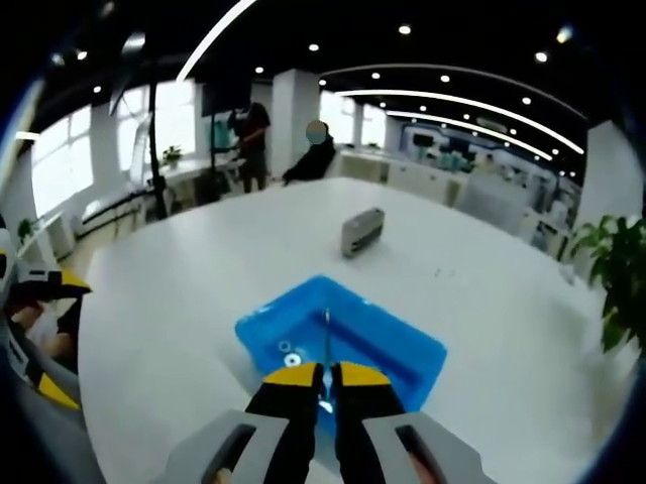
> Less than 0.4 m between the lens and the blue container at (389,338)? True or false?
True.
> What's the straight distance from the blue container at (389,338) over to the spot at (354,207) in m? Leave out the unit.
0.512
> How far away from the viewer does the spot at (362,156) sit in m? Leave out the unit.
2.829
> distance from camera to the spot at (344,97) in m? Leave out the unit.
4.268
> From the spot at (506,221), how far is the spot at (344,97) in m? Leave out the unit.
5.038
> distance camera the spot at (354,207)
In m, please. Leave out the unit.
0.659
> Can you tell how far the spot at (198,265) is from the camera in m? Leave out the unit.
0.344
> Is the spot at (345,118) nearer the camera than the spot at (506,221), or is it the reverse?
spot at (506,221)
